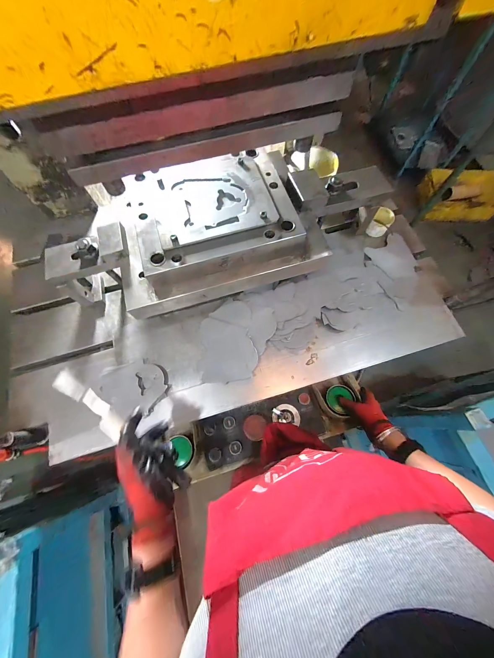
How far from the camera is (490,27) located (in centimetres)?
117.4

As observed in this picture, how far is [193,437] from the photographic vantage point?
567mm

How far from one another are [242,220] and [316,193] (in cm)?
19.5

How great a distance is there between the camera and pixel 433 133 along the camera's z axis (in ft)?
5.36

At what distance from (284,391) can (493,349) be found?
58.18 inches

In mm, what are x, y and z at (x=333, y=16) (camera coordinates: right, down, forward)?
(51, -184, 143)

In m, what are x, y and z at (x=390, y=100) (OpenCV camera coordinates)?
(1.094, -1.744, 1.856)

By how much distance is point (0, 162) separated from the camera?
56.6cm

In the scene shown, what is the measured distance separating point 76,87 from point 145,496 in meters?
0.40

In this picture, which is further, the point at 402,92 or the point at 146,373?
the point at 402,92

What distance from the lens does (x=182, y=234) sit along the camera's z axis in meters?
0.47

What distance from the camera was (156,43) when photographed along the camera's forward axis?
5.15 inches

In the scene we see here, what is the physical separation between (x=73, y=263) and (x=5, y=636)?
70.5 centimetres

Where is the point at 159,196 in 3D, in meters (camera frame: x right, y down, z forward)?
(-0.182, -0.275, 0.505)

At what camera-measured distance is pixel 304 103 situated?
10.54 inches

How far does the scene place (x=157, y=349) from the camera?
0.59 metres

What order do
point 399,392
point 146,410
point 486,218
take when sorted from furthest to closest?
point 486,218 → point 399,392 → point 146,410

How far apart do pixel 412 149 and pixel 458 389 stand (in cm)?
183.0

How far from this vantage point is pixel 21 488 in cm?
127.3

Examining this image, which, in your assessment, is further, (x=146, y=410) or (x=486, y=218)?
(x=486, y=218)

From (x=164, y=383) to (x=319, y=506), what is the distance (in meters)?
0.43

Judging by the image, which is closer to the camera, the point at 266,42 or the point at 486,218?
the point at 266,42

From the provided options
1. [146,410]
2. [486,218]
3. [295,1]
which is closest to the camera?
[295,1]
